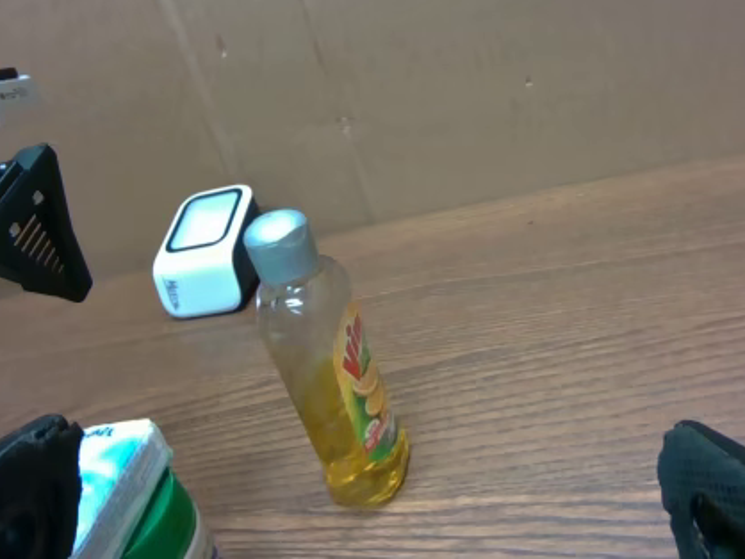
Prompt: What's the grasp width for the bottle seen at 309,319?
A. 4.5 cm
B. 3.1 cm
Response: A. 4.5 cm

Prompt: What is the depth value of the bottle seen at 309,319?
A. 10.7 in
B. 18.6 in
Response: A. 10.7 in

